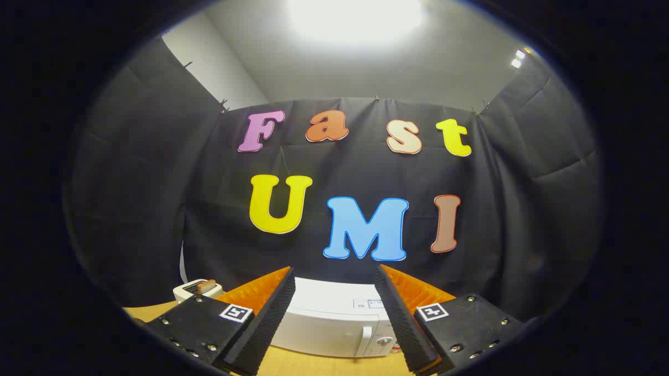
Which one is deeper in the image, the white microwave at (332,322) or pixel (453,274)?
pixel (453,274)
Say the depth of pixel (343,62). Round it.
1.49 m
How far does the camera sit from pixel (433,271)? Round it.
0.62 m
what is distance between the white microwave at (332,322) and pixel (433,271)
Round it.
0.54 m
